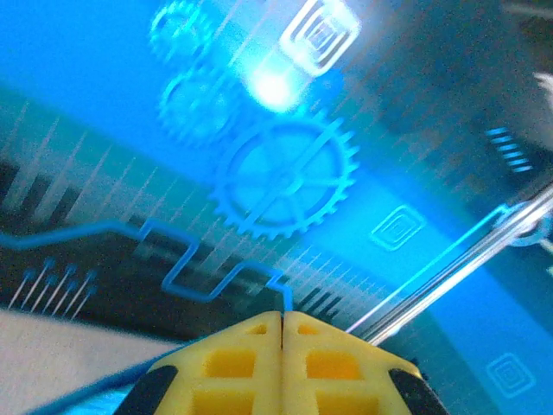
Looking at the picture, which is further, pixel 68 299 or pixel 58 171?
pixel 68 299

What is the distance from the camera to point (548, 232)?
81.0cm

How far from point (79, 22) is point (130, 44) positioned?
59 mm

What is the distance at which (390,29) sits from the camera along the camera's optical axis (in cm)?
50.4

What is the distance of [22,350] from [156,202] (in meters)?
0.350

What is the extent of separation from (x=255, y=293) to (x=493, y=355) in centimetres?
58.8

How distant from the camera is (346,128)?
0.593 m

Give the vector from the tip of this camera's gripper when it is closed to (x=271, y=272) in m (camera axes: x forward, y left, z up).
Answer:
(0.678, 0.012, -0.116)

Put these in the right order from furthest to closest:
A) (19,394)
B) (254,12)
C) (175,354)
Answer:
1. (19,394)
2. (254,12)
3. (175,354)

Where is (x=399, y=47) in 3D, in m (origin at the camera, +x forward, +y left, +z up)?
(0.526, -0.194, 0.250)

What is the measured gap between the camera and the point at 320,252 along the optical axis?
0.774 meters

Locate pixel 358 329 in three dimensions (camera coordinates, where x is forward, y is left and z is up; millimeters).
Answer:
(1026, -250, -375)

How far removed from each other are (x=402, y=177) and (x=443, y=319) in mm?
468

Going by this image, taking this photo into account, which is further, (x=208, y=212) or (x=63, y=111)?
(x=208, y=212)

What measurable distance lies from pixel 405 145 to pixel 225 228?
1.259 feet

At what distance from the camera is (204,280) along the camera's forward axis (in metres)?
0.729

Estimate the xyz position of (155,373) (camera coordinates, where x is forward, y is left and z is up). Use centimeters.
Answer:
(6.1, 2.2, -3.0)

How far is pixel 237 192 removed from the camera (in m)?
0.615

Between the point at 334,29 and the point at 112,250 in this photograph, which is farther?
the point at 112,250

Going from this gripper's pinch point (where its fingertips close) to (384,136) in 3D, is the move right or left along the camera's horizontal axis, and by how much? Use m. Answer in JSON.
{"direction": "right", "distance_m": 0.198}

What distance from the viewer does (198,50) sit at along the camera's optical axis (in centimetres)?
45.7

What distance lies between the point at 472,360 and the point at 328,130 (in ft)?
2.264

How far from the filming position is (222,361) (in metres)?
0.071

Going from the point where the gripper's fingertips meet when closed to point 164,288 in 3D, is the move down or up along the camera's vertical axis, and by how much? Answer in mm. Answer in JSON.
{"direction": "down", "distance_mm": 138}

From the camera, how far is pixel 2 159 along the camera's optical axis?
0.473 metres

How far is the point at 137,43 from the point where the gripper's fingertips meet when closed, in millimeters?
458

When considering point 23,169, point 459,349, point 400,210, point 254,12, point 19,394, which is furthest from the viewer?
point 459,349
